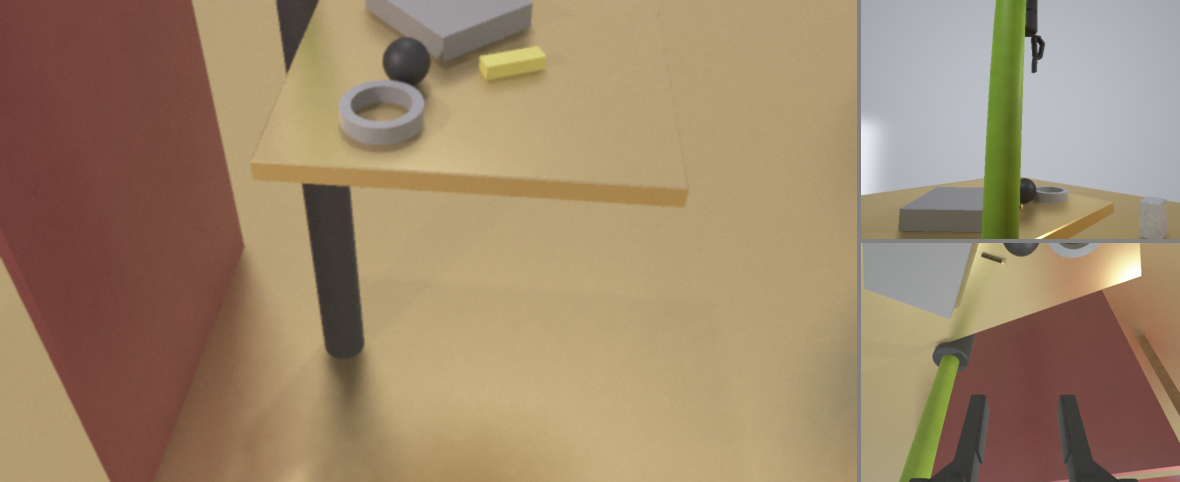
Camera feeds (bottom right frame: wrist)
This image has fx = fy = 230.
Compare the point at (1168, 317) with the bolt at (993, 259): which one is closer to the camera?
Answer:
The bolt at (993, 259)
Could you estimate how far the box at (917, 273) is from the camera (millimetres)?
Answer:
389 mm
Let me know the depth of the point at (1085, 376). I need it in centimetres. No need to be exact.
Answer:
76 cm
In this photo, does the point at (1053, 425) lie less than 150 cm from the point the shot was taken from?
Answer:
Yes
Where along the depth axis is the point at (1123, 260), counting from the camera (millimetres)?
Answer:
409 mm
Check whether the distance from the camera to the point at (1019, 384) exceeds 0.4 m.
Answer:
Yes
